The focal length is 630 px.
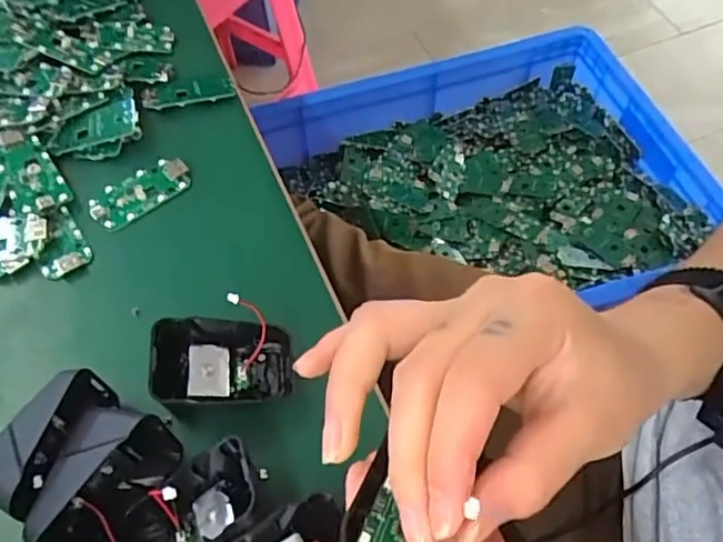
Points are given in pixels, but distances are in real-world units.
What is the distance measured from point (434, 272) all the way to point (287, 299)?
0.665ft

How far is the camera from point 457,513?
18.1 centimetres

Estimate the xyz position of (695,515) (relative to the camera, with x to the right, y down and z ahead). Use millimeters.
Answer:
(189, 139, 357)

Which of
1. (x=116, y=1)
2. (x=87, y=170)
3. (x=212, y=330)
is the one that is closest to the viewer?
(x=212, y=330)

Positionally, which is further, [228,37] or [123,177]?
[228,37]

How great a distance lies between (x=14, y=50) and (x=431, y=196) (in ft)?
1.655

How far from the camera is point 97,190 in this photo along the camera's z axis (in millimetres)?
399

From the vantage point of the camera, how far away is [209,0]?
3.786ft

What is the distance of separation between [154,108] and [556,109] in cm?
61.2

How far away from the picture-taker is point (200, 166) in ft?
1.357

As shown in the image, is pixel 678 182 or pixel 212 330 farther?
pixel 678 182

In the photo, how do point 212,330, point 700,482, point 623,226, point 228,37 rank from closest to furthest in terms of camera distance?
point 212,330 < point 700,482 < point 623,226 < point 228,37

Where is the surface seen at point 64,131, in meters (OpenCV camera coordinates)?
(-0.196, -0.092, 0.416)

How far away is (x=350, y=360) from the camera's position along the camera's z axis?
21.3 cm

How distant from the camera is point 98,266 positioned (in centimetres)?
37.2

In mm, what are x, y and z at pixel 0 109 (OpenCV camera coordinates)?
(-236, -106, 413)

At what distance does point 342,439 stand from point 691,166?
2.297 feet

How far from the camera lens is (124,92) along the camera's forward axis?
433mm

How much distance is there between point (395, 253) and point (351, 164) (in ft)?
1.065

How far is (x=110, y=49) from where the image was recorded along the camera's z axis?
46.4 centimetres

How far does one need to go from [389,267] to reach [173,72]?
0.226 m

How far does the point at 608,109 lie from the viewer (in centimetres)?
84.5

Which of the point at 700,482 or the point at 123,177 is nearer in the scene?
the point at 700,482
